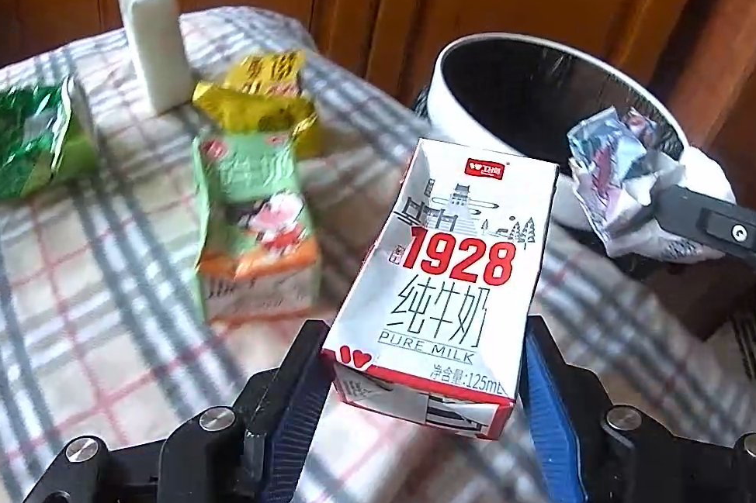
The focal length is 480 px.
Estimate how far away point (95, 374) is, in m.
0.14
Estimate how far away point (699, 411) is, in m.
0.18
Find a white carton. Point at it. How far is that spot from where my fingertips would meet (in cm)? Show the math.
Where the fingertips would meet: pixel (419, 333), depth ≈ 13.1 cm
White carton: pixel (427, 333), depth ≈ 11.0 cm
Ahead = object depth − fingertip depth = 11.0 − 13.1 = -2.1 cm
Right of the fingertips ≈ 0.2 cm
Down from the fingertips ≈ -0.5 cm
Distance = √(ahead² + right² + down²) = √((-2.1)² + 0.2² + (-0.5)²) = 2.2 cm
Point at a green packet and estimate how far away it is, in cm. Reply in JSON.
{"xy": [26, 141], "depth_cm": 18.7}
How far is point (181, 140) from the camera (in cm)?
24.8
